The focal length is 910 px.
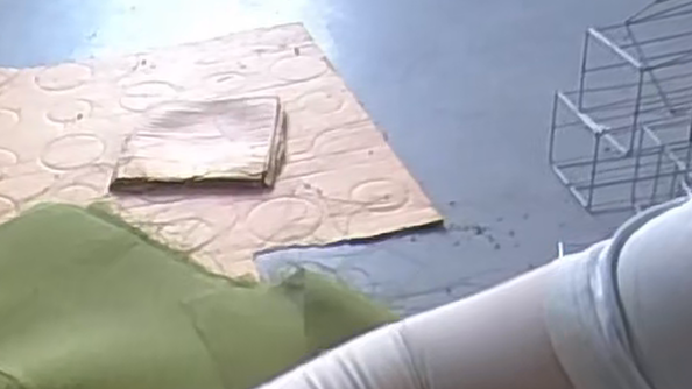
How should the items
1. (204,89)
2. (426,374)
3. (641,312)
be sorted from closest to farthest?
(641,312)
(426,374)
(204,89)

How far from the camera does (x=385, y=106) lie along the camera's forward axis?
1747 mm

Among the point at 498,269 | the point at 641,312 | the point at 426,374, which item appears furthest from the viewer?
the point at 498,269

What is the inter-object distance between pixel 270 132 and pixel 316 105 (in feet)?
0.412

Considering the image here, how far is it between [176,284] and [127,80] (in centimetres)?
70.8

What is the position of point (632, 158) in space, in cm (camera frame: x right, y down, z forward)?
(41.8, -5.5, 144.0)

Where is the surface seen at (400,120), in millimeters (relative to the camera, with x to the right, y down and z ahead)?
(96, -137, 1711)

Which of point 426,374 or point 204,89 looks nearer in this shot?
point 426,374

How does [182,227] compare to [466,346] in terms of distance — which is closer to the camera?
[466,346]

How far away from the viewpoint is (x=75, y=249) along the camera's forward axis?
1.319 m

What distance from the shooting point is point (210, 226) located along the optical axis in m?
1.428

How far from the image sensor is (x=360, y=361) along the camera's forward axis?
395 mm

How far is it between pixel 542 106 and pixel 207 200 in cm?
71.1

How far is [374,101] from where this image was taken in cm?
176.1

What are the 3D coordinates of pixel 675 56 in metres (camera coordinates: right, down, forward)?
(0.451, -0.194, 1.348)

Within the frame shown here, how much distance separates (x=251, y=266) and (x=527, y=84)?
31.75 inches

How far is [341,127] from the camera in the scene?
164.5 centimetres

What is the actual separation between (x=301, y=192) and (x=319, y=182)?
41mm

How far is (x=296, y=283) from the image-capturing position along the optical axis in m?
1.297

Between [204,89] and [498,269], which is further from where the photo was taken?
[204,89]

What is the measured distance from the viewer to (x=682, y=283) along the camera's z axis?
0.319m

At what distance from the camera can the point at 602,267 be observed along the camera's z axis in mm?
347

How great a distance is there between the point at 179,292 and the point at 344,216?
0.331m
